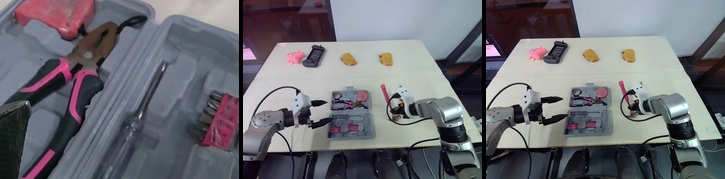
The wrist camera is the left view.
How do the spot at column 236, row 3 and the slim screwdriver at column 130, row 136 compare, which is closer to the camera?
the slim screwdriver at column 130, row 136
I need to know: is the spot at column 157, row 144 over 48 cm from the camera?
nope
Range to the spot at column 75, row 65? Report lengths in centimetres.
24.8 cm
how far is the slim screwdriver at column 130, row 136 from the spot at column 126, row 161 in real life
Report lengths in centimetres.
1.9 cm
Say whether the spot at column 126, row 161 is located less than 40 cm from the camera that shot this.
yep
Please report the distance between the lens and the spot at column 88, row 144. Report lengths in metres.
0.208 m
